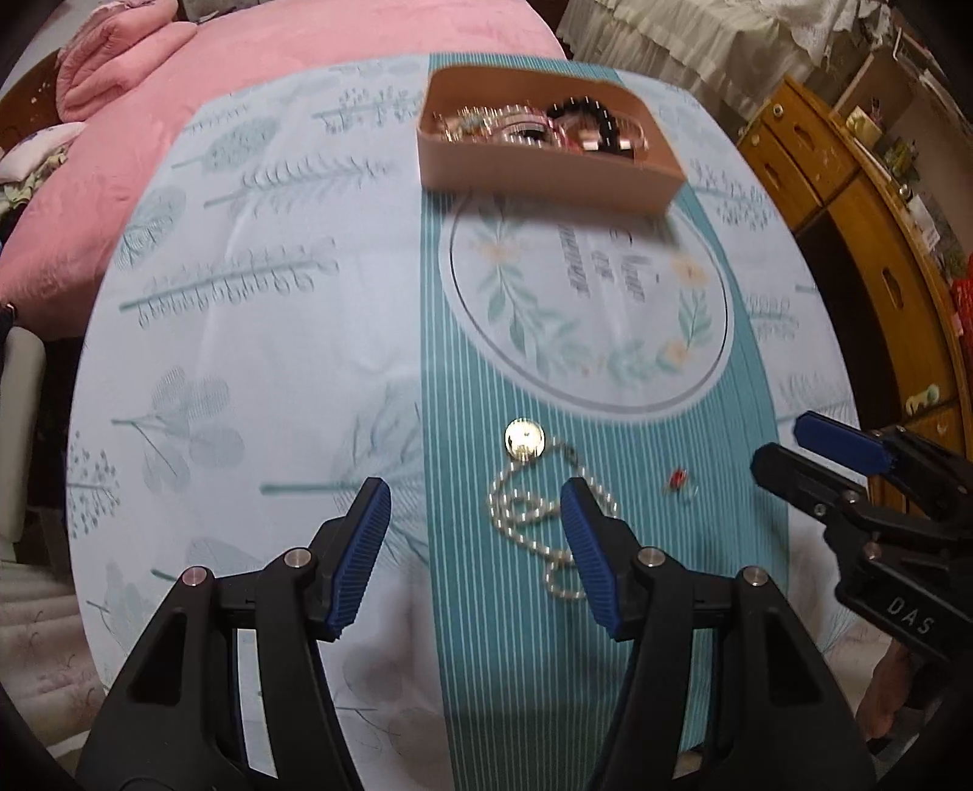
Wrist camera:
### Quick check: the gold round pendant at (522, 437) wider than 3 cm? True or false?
false

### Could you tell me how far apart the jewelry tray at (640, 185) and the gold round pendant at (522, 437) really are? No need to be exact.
approx. 18 cm

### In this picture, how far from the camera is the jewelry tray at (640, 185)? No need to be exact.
approx. 21 cm

